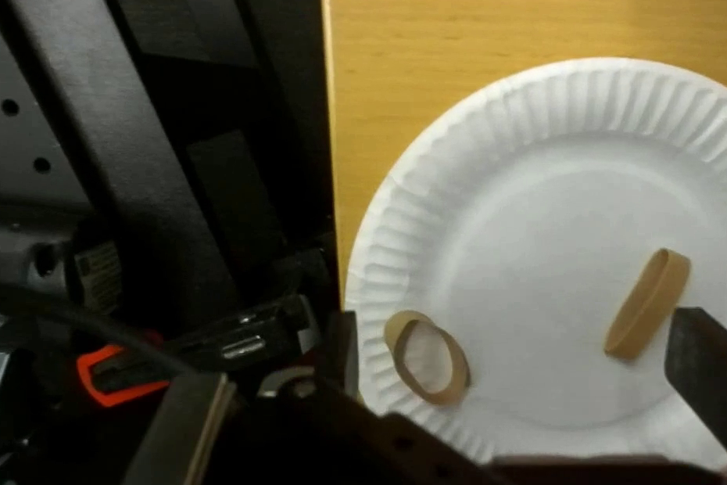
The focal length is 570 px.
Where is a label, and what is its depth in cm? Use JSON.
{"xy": [98, 265], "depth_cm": 23.2}
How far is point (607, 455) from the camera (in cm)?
30.3
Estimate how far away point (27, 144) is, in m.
0.241
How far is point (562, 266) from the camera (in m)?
0.274
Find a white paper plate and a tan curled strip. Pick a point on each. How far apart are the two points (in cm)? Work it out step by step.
White paper plate: at (603, 159), depth ~ 26.1 cm
Tan curled strip: at (648, 307), depth ~ 27.3 cm
Difference across the image ~ 7.2 cm
Depth difference = 27.3 - 26.1 = 1.2 cm
Total distance = sqrt(difference across the image**2 + depth difference**2) = sqrt(7.2**2 + 1.2**2) = 7.3 cm
